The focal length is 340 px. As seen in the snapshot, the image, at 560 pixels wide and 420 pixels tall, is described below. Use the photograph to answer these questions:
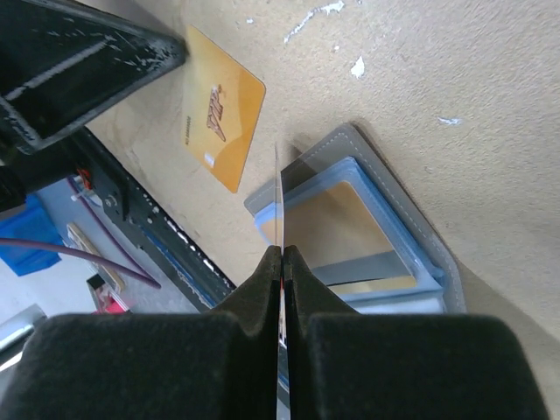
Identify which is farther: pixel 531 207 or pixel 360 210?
pixel 360 210

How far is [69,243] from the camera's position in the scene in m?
0.741

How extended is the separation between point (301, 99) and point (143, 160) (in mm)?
193

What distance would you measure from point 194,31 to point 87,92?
0.059 metres

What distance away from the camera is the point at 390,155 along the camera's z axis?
134 mm

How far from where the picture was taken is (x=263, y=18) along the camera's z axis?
137 millimetres

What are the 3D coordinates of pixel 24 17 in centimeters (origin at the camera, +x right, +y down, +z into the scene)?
(-10.6, -8.0, 13.8)

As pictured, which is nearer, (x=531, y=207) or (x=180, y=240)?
(x=531, y=207)

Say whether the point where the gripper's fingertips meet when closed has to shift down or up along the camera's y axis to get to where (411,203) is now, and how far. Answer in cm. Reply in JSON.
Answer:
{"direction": "up", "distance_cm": 2.0}

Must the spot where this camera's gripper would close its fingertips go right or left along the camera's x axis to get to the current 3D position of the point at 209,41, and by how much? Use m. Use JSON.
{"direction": "left", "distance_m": 0.036}

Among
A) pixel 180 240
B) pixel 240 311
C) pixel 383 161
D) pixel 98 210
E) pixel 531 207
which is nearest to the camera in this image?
pixel 240 311

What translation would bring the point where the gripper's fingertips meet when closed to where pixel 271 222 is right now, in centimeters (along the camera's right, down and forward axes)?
(-0.7, -1.1, 3.9)

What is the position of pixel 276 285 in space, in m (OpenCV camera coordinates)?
(-0.003, 0.020, 0.098)

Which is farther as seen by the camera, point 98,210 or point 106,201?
point 98,210

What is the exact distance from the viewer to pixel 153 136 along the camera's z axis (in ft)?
0.837

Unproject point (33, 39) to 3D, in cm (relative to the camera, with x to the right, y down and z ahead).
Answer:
(-10.6, -7.3, 14.2)

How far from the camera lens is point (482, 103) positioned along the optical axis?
104 mm

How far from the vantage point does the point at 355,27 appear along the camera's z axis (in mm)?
116

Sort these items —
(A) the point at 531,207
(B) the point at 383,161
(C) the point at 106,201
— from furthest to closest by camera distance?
(C) the point at 106,201 > (B) the point at 383,161 > (A) the point at 531,207

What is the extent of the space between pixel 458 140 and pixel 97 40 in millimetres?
157

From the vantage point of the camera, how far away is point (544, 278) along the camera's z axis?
0.121 meters

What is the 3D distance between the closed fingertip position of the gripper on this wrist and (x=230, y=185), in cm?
8.7

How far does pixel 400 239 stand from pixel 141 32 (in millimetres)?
149

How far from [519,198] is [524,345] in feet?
0.231

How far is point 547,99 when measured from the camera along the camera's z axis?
9.3 cm

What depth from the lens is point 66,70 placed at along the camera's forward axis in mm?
153

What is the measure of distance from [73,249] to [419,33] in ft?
1.106
